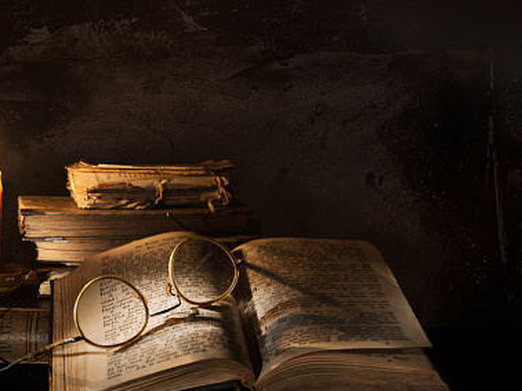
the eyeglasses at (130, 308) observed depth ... 57.6 cm
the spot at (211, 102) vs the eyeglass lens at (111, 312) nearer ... the eyeglass lens at (111, 312)
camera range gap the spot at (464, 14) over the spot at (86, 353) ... 20.9 cm
